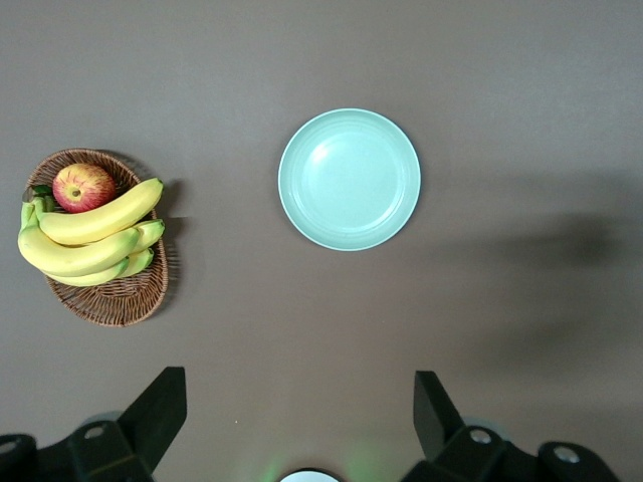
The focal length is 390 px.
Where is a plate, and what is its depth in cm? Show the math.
Location: (348, 180)
Endpoints: (277, 179), (420, 179)
Span in the image = 420 − 277 = 143 px
Physical span ≈ 20.0 cm
Distance = focal length × physical span ÷ span in the image = 390 × 20.0 ÷ 143 = 54.5 cm
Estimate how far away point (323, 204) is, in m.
0.577
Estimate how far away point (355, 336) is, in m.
0.633
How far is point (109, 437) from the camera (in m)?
0.105
